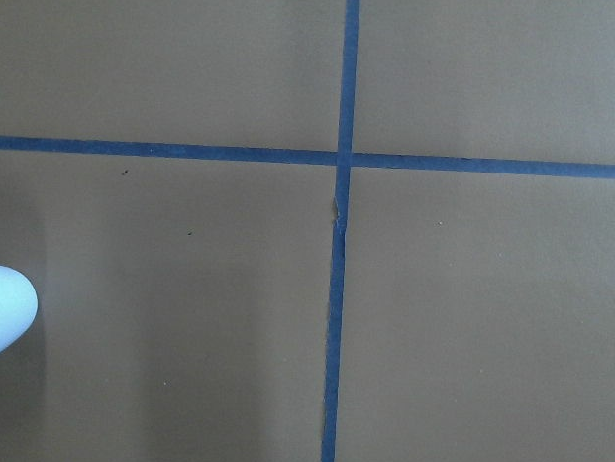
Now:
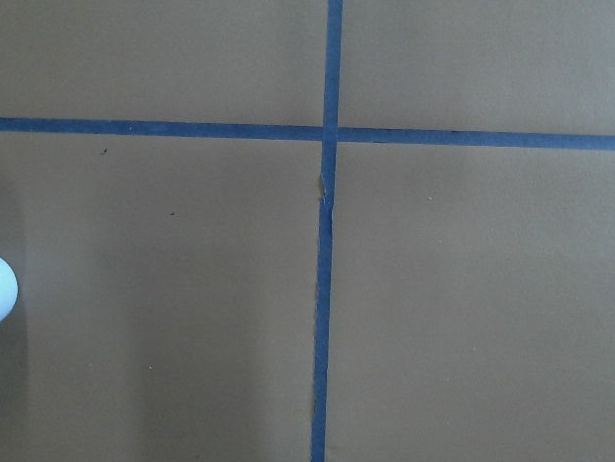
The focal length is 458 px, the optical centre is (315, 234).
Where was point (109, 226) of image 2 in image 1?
[128, 244]
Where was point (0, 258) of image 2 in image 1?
[21, 274]
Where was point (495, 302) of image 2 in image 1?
[502, 325]
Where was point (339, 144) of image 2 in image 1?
[353, 168]
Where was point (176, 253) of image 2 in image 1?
[193, 271]
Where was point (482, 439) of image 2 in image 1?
[488, 459]
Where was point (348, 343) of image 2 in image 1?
[358, 362]
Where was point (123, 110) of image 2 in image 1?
[144, 132]
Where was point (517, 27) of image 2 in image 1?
[526, 59]
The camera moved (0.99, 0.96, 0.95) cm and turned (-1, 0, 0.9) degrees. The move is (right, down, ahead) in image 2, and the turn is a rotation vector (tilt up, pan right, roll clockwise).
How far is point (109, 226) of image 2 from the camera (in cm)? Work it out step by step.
Match in image 1: (128, 244)
Lens distortion: small
With the camera's turn undone = (128, 244) rotated by (1, 0, -0.9) degrees = (128, 239)
Disparity in x = 128 - 109 = 19 px
Pixels from centre = 128 - 315 = -187 px
Depth = (focal length * move right - pixels from centre * move ahead) / disparity = (458 * 0.99 - (-187) * 0.95) / 19 = (453.42 - (-177.65)) / 19 = 631.07 / 19 = 33.2 cm
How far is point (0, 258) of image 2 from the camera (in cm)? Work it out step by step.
Match in image 1: (21, 274)
Lens distortion: small
With the camera's turn undone = (21, 274) rotated by (1, 0, -0.9) degrees = (22, 271)
Disparity in x = 22 - 0 = 22 px
Pixels from centre = 22 - 315 = -293 px
Depth = (focal length * move right - pixels from centre * move ahead) / disparity = (458 * 0.99 - (-293) * 0.95) / 22 = (453.42 - (-278.35)) / 22 = 731.77 / 22 = 33.3 cm
